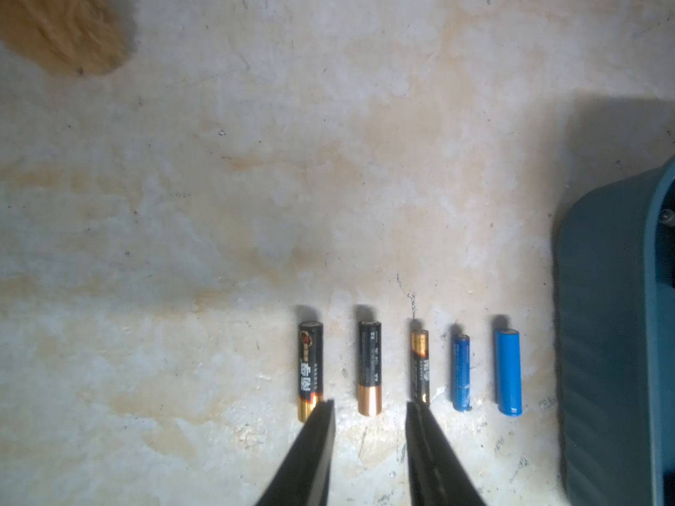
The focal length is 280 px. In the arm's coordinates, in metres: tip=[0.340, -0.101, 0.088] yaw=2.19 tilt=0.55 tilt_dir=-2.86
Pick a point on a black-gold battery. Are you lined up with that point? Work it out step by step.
Black-gold battery: pixel (310, 329)
Spot straight below the gripper: (356, 356)
Offset right in the picture ~ -0.025 m
Offset up in the picture ~ 0.015 m
Picture right, in the arm's axes = (cos(yaw), sin(yaw)) = (cos(2.19), sin(2.19)) = (-0.580, 0.814)
Picture up, in the arm's axes = (-sin(yaw), cos(yaw)) = (-0.814, -0.580)
Move = offset right * picture right + offset up * picture up = -0.025 * (-0.580, 0.814) + 0.015 * (-0.814, -0.580) = (0.002, -0.029) m
Goal = tip + move = (0.340, -0.101) + (0.002, -0.029) = (0.342, -0.130) m
Distance to move = sqrt(0.002**2 + (-0.029)**2) = 0.029 m
Lined up (within 0.02 m)? 0.029 >= 0.02, so no
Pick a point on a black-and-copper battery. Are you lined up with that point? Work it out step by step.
Black-and-copper battery: pixel (369, 375)
Spot straight below the gripper: (356, 356)
Offset right in the picture ~ 0.007 m
Offset up in the picture ~ -0.010 m
Picture right, in the arm's axes = (cos(yaw), sin(yaw)) = (cos(2.19), sin(2.19)) = (-0.580, 0.814)
Picture up, in the arm's axes = (-sin(yaw), cos(yaw)) = (-0.814, -0.580)
Move = offset right * picture right + offset up * picture up = 0.007 * (-0.580, 0.814) + (-0.010) * (-0.814, -0.580) = (0.004, 0.011) m
Goal = tip + move = (0.340, -0.101) + (0.004, 0.011) = (0.344, -0.090) m
Distance to move = sqrt(0.004**2 + 0.011**2) = 0.012 m
Lined up (within 0.02 m)? 0.012 < 0.02, so yes
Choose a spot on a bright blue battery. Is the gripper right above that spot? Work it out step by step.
Bright blue battery: pixel (507, 338)
Spot straight below the gripper: (356, 356)
Offset right in the picture ~ 0.093 m
Offset up in the picture ~ 0.005 m
Picture right, in the arm's axes = (cos(yaw), sin(yaw)) = (cos(2.19), sin(2.19)) = (-0.580, 0.814)
Picture up, in the arm's axes = (-sin(yaw), cos(yaw)) = (-0.814, -0.580)
Move = offset right * picture right + offset up * picture up = 0.093 * (-0.580, 0.814) + 0.005 * (-0.814, -0.580) = (-0.058, 0.073) m
Goal = tip + move = (0.340, -0.101) + (-0.058, 0.073) = (0.282, -0.028) m
Distance to move = sqrt((-0.058)**2 + 0.073**2) = 0.093 m
Lined up (within 0.02 m)? 0.093 >= 0.02, so no
